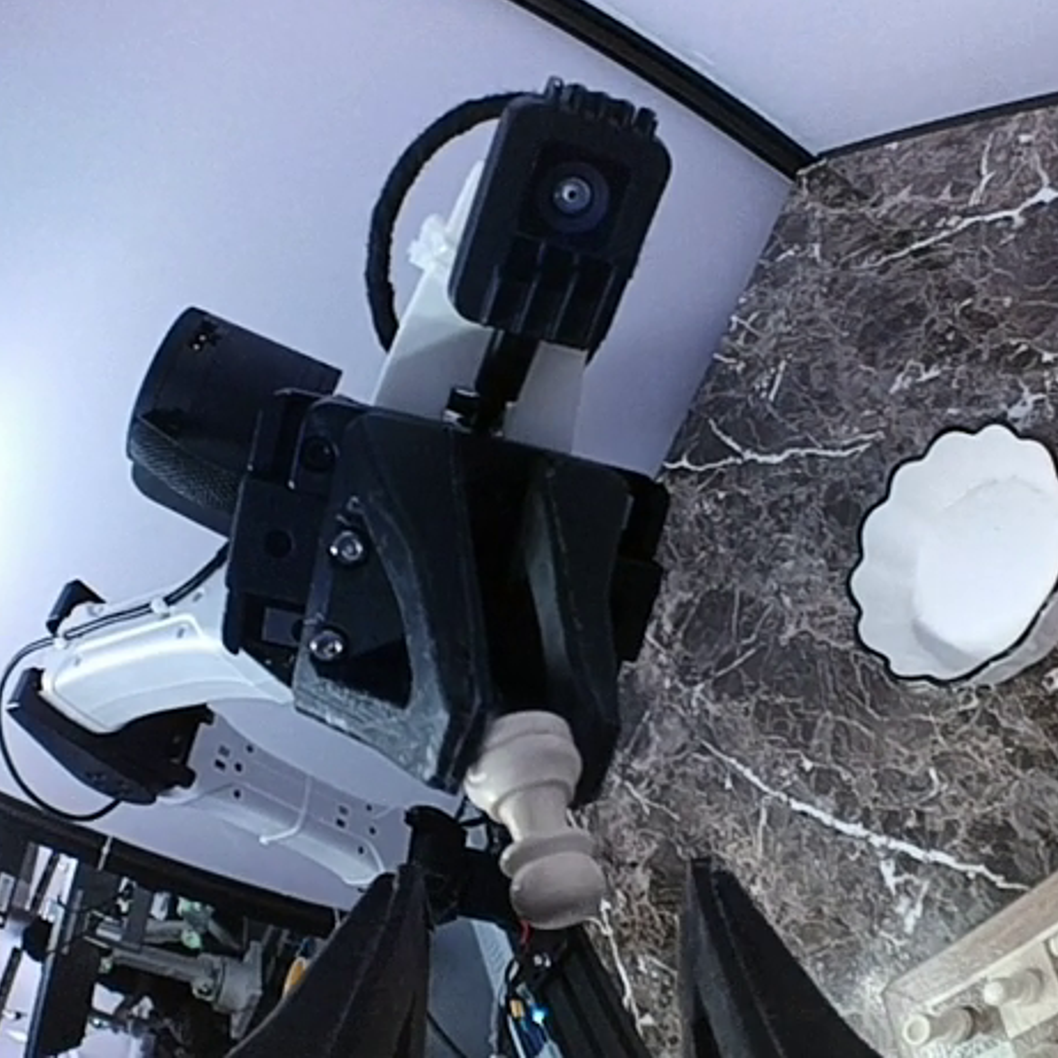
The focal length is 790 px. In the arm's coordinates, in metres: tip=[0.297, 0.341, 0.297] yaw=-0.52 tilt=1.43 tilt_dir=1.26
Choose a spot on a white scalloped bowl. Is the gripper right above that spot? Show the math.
White scalloped bowl: pixel (967, 586)
Spot straight below the gripper: (553, 908)
Error right in the image ~ -0.026 m (measured parallel to the ground, though from here the point appears right of the landing spot)
Error up in the image ~ 0.222 m
Image right, in the arm's axes = (cos(yaw), sin(yaw)) = (cos(-0.52), sin(-0.52)) = (0.868, -0.497)
Image up, in the arm's axes = (-sin(yaw), cos(yaw)) = (0.497, 0.868)
Move = error right * image right + error up * image up = -0.026 * (0.868, -0.497) + 0.222 * (0.497, 0.868) = (0.088, 0.206) m
Goal = tip + move = (0.297, 0.341) + (0.088, 0.206) = (0.385, 0.547) m
Distance to move = sqrt(0.088**2 + 0.206**2) = 0.224 m
Lined up (within 0.02 m)? 0.224 >= 0.02, so no
